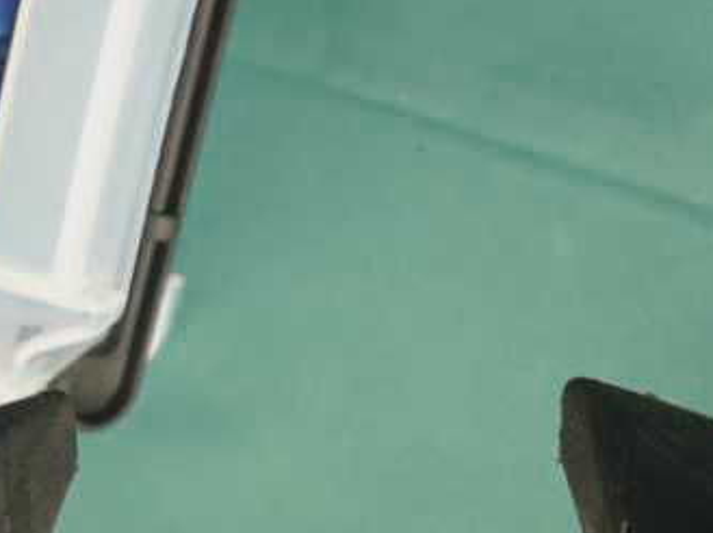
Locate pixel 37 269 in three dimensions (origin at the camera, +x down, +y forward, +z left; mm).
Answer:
(1, 238, 54)

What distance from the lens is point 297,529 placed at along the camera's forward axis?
0.414 metres

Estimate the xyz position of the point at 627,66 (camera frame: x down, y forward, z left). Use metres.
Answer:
(-0.054, 0.387, -0.073)

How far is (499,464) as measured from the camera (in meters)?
0.406

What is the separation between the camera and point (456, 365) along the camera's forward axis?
403mm

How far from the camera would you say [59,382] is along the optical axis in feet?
0.968

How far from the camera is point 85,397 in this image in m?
0.302

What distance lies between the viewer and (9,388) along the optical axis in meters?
0.241

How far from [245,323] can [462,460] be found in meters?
0.074

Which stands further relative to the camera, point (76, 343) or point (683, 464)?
point (76, 343)

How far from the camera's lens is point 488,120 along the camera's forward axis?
1.287 feet

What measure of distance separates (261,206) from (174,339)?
0.047 metres

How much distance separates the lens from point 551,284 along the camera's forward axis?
39.7 cm

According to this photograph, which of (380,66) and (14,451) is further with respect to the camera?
(380,66)

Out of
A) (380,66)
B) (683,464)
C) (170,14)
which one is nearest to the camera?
(683,464)

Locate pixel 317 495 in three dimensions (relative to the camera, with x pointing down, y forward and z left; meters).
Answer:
(0.067, 0.412, 0.011)

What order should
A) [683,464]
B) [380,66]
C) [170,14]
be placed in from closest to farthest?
[683,464] → [170,14] → [380,66]

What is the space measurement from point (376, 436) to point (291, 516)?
0.117ft

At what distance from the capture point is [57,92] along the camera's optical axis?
23.2cm

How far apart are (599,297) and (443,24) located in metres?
0.087

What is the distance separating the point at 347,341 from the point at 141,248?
122mm

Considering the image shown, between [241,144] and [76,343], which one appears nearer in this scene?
[76,343]

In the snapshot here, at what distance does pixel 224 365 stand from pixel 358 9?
0.353 ft
